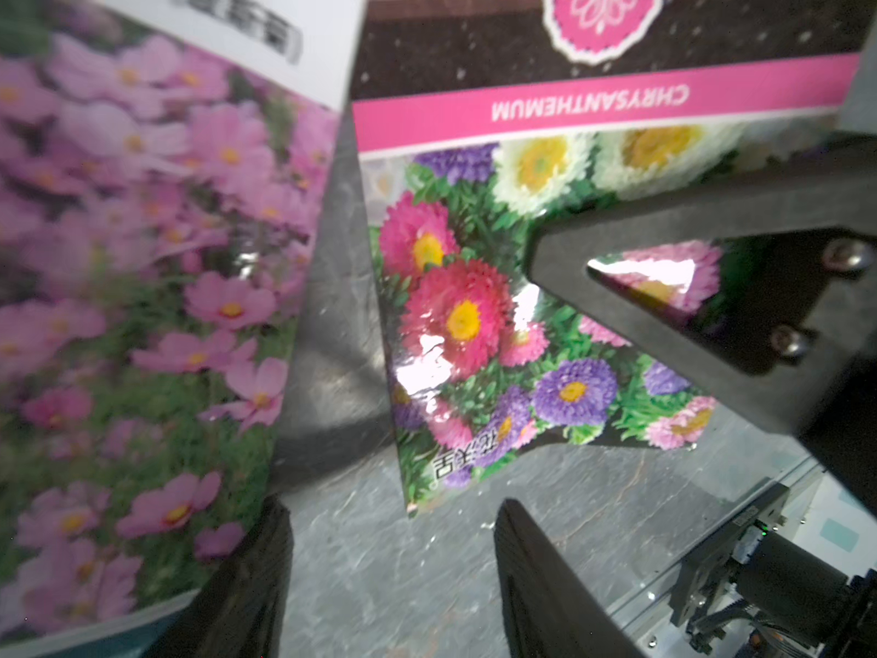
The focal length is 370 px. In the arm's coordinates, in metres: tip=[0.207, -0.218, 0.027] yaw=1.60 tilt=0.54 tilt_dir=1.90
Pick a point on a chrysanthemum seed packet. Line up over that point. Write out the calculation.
Chrysanthemum seed packet: at (570, 108)
Going straight down, the gripper lands at: (364, 489)
Gap right in the image ~ 0.042 m
Gap up in the image ~ 0.094 m
Image right, in the arm's axes = (cos(yaw), sin(yaw)) = (cos(1.60), sin(1.60)) = (-0.029, 1.000)
Image up, in the arm's axes = (-sin(yaw), cos(yaw)) = (-1.000, -0.029)
Move = gap right * image right + gap up * image up = 0.042 * (-0.029, 1.000) + 0.094 * (-1.000, -0.029) = (-0.095, 0.039) m
Goal = tip + move = (0.207, -0.218) + (-0.095, 0.039) = (0.112, -0.179) m
Distance to move = sqrt((-0.095)**2 + 0.039**2) = 0.103 m
Lined up to begin with (within 0.02 m)? 0.103 >= 0.02, so no
